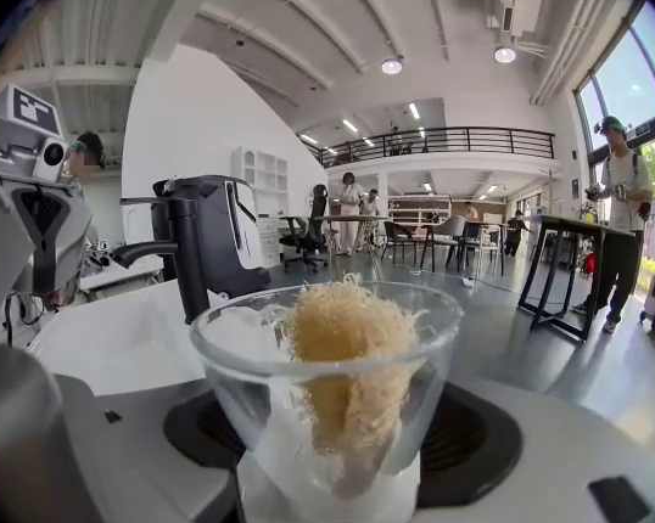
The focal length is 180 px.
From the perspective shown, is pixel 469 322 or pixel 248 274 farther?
pixel 248 274

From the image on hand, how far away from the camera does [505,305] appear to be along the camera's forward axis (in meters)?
1.16

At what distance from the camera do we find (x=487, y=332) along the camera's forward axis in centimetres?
87.8

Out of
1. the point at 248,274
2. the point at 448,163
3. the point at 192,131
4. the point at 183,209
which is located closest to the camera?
the point at 183,209

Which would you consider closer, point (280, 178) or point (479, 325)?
point (479, 325)

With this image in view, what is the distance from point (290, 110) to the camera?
6263 millimetres

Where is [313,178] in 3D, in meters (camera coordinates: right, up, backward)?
(-0.334, 1.956, -4.155)

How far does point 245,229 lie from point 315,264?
111.3cm

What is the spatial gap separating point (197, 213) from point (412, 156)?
5569mm

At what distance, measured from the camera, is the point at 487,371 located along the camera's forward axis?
598mm

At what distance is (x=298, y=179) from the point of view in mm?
3693

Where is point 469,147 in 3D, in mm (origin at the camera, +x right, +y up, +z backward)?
(3885, 3269, -3942)

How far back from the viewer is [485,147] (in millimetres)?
3728

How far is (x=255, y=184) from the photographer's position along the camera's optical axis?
2737 millimetres

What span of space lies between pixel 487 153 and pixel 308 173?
471.9 centimetres

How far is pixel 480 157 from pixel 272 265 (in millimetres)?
5743

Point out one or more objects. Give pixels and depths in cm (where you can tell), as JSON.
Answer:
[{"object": "clear glass cup", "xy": [326, 375]}, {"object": "faucet", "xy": [188, 253], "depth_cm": 22.5}]

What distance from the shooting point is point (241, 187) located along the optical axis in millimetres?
1480
